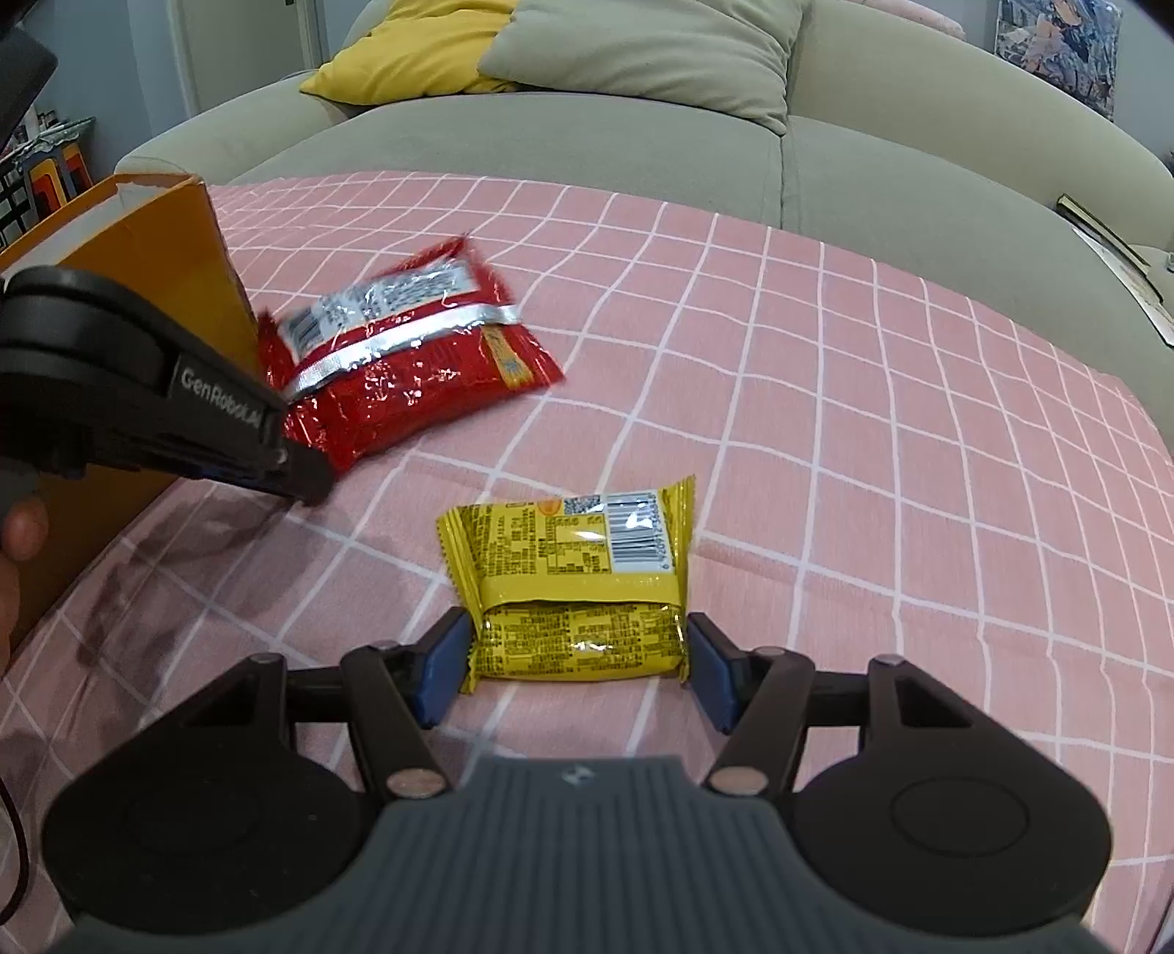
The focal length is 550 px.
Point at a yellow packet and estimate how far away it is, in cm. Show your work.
Location: (572, 588)
Opposite edges: (465, 606), (687, 577)
Apparent size = √((687 − 465)² + (606 − 577)²) = 224 px
Actual size ≈ 5.8 cm
Distance from the camera = focal length × actual size ÷ apparent size = 550 × 5.8 ÷ 224 = 14.2 cm
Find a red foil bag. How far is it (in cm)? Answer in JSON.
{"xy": [417, 346], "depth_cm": 19.7}
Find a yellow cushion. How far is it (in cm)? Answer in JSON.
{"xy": [430, 44], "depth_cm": 61.3}
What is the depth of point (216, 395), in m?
0.08
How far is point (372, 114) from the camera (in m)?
0.63
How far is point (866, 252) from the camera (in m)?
0.35
